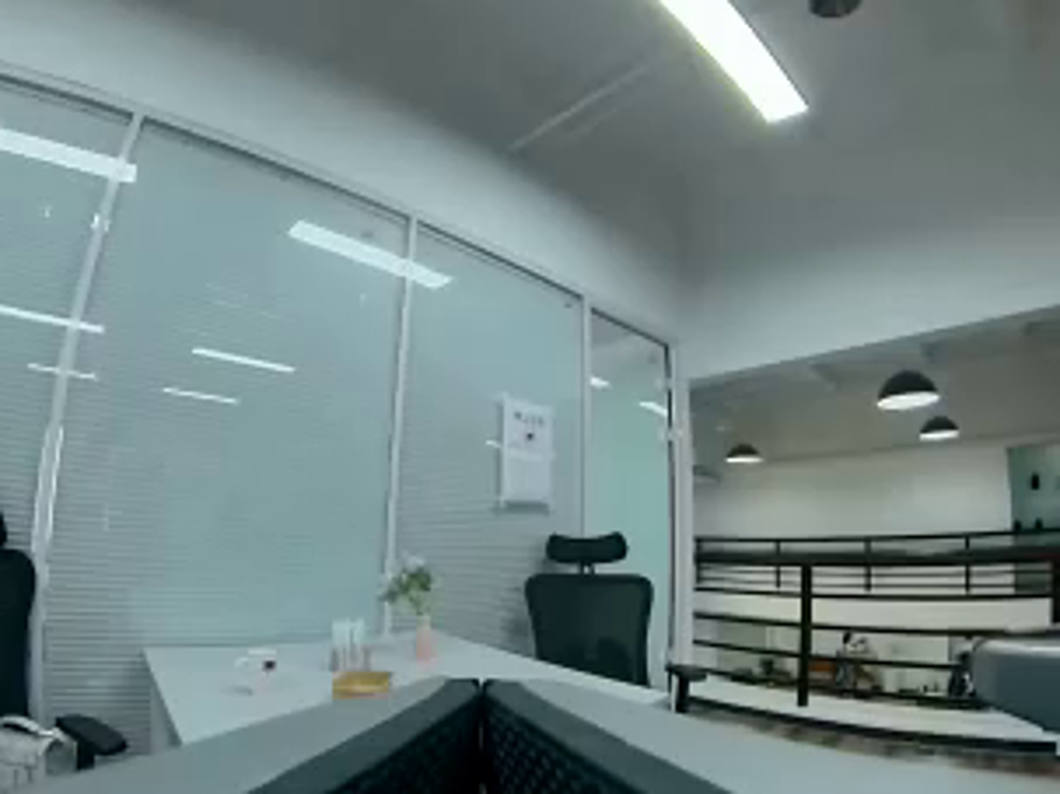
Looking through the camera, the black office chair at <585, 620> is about 201 cm away.
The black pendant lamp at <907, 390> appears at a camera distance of 343 cm.
